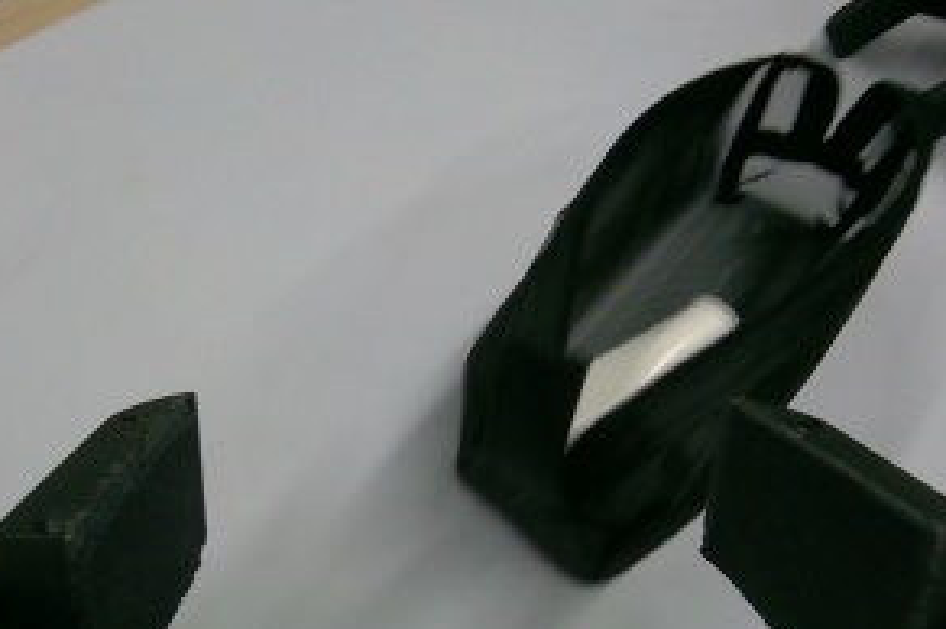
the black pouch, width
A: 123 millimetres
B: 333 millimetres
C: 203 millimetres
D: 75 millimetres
D
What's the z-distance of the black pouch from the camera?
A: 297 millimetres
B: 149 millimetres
A
